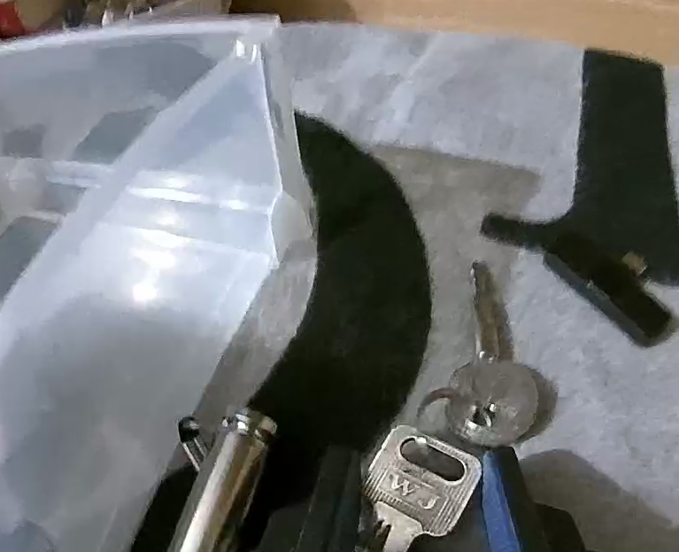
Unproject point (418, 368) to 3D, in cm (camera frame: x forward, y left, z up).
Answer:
(14.7, -2.1, -2.5)

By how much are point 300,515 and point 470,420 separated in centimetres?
5.6

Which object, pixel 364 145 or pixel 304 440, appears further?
pixel 364 145

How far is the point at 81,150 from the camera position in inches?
7.52

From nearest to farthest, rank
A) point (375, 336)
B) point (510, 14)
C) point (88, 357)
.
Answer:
point (88, 357)
point (375, 336)
point (510, 14)

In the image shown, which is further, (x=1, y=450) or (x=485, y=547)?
(x=485, y=547)

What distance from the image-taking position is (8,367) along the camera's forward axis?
7.7cm

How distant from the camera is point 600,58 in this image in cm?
23.4

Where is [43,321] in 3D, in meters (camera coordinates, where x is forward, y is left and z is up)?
(0.084, 0.051, -0.006)

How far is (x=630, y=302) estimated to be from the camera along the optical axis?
0.485ft

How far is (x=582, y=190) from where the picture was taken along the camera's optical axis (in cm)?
18.4

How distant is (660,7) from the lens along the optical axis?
240mm

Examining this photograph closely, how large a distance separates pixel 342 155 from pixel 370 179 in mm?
19

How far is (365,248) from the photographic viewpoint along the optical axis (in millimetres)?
177

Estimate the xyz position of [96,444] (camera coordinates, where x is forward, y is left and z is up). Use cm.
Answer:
(10.5, 5.3, -3.4)

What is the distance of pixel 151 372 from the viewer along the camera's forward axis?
0.407 ft

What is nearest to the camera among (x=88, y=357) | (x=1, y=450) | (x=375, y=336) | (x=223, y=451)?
(x=1, y=450)

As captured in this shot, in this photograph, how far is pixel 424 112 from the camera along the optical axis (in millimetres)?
221

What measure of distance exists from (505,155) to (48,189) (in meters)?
0.19

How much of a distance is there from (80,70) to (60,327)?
0.363 ft

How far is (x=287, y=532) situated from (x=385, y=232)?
111 millimetres

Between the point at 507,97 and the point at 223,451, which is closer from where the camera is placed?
the point at 223,451

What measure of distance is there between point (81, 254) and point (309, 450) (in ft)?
0.25
